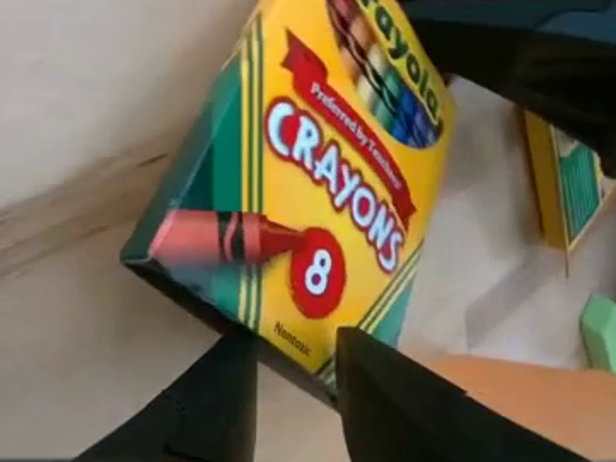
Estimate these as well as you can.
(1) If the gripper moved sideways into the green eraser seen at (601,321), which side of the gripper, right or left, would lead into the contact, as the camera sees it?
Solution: right
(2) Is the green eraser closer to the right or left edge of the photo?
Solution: right
